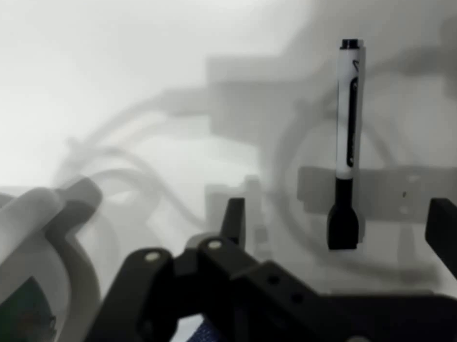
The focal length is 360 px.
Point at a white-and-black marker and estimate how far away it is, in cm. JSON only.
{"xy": [342, 233], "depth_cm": 22.6}
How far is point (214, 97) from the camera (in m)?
0.200
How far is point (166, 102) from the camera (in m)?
0.201
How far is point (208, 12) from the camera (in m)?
0.186
